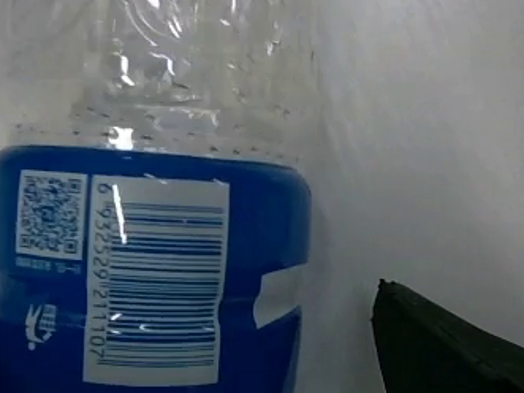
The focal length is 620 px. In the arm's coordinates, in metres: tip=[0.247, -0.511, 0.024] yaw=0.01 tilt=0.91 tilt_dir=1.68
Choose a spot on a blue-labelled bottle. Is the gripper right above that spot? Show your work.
Blue-labelled bottle: at (151, 206)
Where the gripper would land: (191, 299)
Error right in the image ≈ 0.003 m
Error up in the image ≈ 0.019 m
Image right, in the arm's axes = (cos(yaw), sin(yaw)) = (cos(0.01), sin(0.01)) = (1.000, 0.010)
Image up, in the arm's axes = (-sin(yaw), cos(yaw)) = (-0.010, 1.000)
Move = error right × image right + error up × image up = 0.003 × (1.000, 0.010) + 0.019 × (-0.010, 1.000) = (0.003, 0.019) m
Target = tip + move = (0.247, -0.511) + (0.003, 0.019) = (0.250, -0.492) m
Distance to move = √(0.003² + 0.019²) = 0.019 m
Lined up (within 0.02 m)? 0.019 < 0.02, so yes
